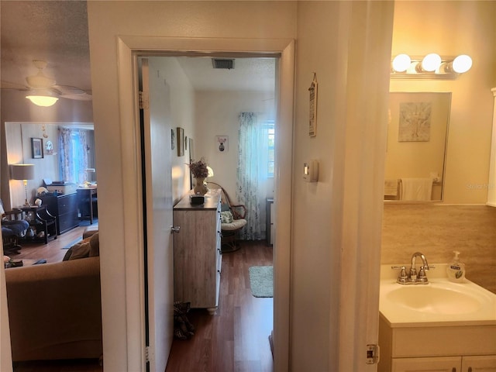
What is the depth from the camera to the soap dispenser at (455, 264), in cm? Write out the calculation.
Edges: (455, 250), (456, 282)
Actual span across the view ≈ 16.4 cm
Span in the image = √((456 − 455)² + (282 − 250)²) = 32 px
Focal length ≈ 290 px
Distance = focal length × actual span ÷ span in the image = 290 × 16.4 ÷ 32 = 148.6 cm
